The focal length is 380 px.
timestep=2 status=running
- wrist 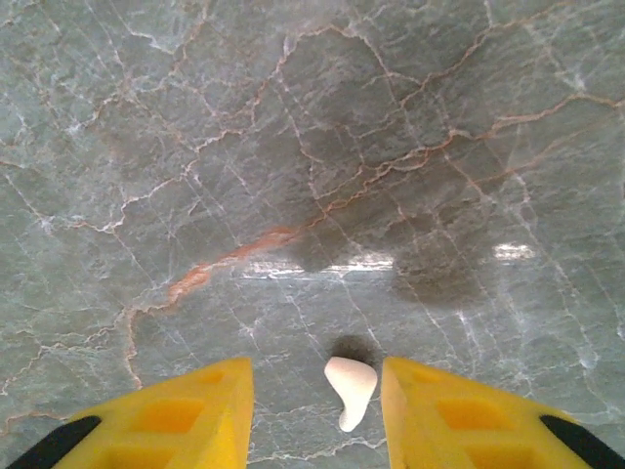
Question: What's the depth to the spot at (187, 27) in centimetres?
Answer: 9.3

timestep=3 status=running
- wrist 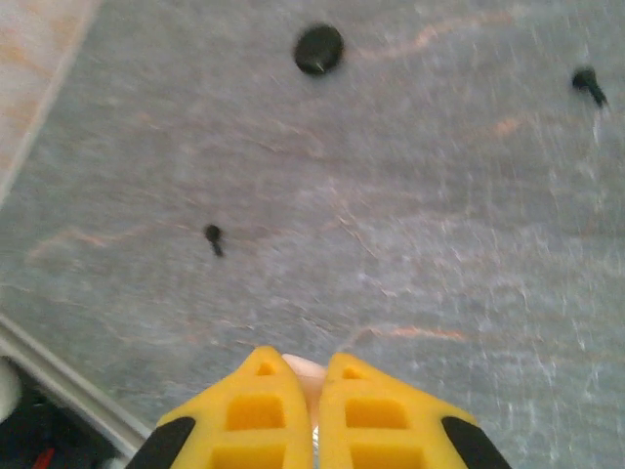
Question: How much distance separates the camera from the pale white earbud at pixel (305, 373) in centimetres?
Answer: 8.0

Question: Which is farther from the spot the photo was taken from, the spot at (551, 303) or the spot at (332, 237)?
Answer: spot at (332, 237)

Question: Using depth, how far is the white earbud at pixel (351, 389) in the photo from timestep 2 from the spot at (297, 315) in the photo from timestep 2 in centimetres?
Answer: 2.8

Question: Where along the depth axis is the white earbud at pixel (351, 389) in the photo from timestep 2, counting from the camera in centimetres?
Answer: 11.8

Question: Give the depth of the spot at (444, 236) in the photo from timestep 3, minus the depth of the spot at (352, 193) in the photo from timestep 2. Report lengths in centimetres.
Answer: 19.9

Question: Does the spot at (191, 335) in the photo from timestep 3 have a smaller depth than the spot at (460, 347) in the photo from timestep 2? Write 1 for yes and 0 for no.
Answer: 0

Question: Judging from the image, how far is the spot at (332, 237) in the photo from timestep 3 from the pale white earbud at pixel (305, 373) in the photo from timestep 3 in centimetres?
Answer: 25.2

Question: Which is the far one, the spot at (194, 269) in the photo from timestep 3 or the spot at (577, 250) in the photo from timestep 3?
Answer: spot at (194, 269) in the photo from timestep 3

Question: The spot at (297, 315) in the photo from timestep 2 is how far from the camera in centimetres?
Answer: 12.1

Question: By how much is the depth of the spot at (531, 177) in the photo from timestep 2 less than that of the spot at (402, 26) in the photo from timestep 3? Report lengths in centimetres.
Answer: 26.1

